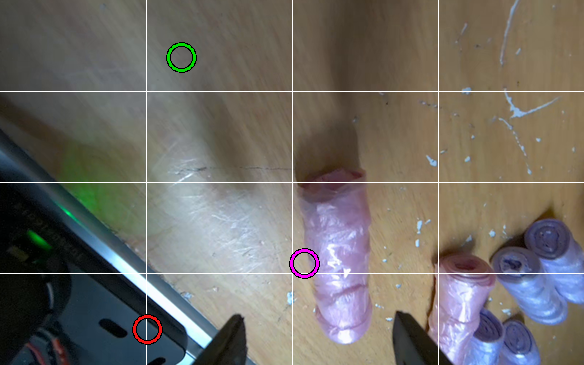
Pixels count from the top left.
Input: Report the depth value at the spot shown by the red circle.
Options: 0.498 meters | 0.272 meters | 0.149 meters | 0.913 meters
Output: 0.149 meters
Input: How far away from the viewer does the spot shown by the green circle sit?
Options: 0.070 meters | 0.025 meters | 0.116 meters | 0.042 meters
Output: 0.116 meters
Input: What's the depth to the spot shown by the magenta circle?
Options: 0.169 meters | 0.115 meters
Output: 0.169 meters
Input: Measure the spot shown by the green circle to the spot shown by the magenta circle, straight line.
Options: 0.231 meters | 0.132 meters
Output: 0.132 meters
